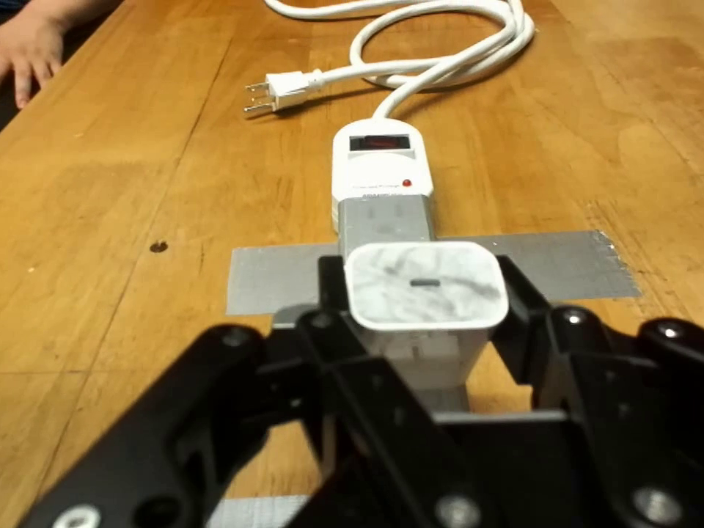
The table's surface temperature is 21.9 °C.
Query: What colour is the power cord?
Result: White
Query: which of point (x=164, y=174) and point (x=344, y=48) does the camera see from farther away
Answer in a sentence.
Result: From the camera's viewpoint, the farther of point (x=164, y=174) and point (x=344, y=48) is point (x=344, y=48).
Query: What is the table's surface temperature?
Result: The table's surface temperature is 21.9 °C.
Query: Please tell me the depth of point (x=375, y=259) as seen from the camera. Answer in a sentence.
Result: Along the camera's viewing axis, point (x=375, y=259) is 160mm out.
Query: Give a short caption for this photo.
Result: Robot gripper holding a charger above a table
Query: point (x=666, y=112) further from lens than the socket bar at (x=382, y=165)
(Y/N)
Result: Y
Query: I need to know which of point (x=499, y=190) and point (x=628, y=387) is farther from the camera. Answer in a sentence.
Result: Given point (x=499, y=190) and point (x=628, y=387), the farther one from the lens is point (x=499, y=190).
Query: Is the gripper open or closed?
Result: The gripper is closed around a white plug-in charger.
